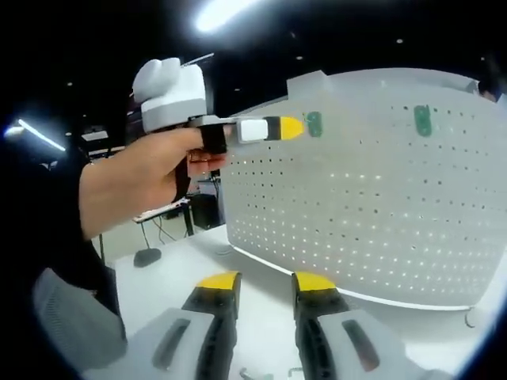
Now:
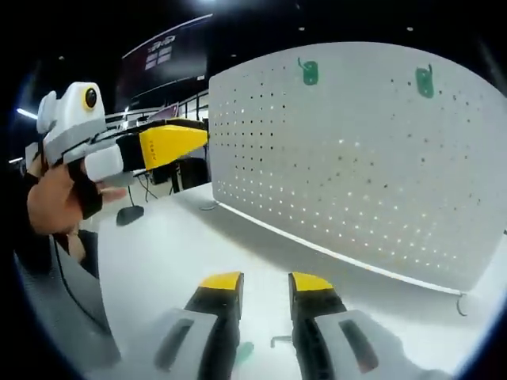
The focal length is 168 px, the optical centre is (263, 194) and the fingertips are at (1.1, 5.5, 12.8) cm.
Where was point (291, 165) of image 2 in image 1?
[301, 205]
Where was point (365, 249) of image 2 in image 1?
[374, 285]
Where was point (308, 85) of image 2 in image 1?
[313, 136]
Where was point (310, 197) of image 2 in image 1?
[319, 236]
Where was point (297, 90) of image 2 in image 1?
[303, 136]
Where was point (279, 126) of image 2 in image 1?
[287, 164]
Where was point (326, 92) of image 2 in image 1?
[330, 139]
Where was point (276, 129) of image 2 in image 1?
[285, 167]
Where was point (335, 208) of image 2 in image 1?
[343, 250]
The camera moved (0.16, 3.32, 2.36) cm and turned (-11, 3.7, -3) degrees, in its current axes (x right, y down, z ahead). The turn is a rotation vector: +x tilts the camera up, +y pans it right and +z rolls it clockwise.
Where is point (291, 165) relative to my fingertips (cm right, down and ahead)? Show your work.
Match in image 1: (301, 205)
Lens distortion: too large to triangulate
Depth by eye ≈ 28.9 cm
Right of the camera ≈ 5.1 cm
Down from the camera ≈ -5.1 cm
From the fingertips = (right, down, depth) − fingertips = (5.1, -5.1, 28.9) − (1.1, 5.5, 12.8) = (4.0, -10.6, 16.1) cm
Between the fingers? no
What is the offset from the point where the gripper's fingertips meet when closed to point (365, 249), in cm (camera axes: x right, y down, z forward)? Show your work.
Match in image 1: (374, 285)
Lens distortion: too large to triangulate
Depth by eye ≈ 23.6 cm
Right of the camera ≈ 17.4 cm
Down from the camera ≈ 9.5 cm
From the fingertips = (right, down, depth) − fingertips = (17.4, 9.5, 23.6) − (1.1, 5.5, 12.8) = (16.3, 4.0, 10.8) cm
Between the fingers? no
